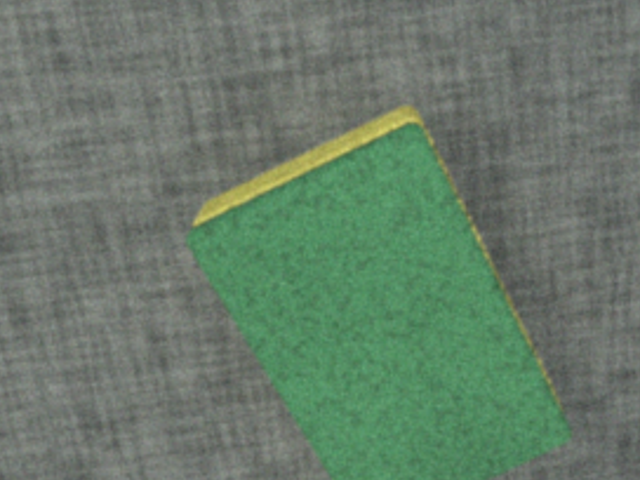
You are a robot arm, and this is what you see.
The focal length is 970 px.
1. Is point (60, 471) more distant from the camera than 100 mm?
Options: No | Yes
Yes
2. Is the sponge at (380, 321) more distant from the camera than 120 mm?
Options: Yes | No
Yes
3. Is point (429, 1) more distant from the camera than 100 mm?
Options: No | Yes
Yes
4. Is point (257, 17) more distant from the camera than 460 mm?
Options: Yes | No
No
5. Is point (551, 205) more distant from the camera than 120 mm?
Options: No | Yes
Yes
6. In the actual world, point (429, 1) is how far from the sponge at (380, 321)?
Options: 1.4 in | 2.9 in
2.9 in
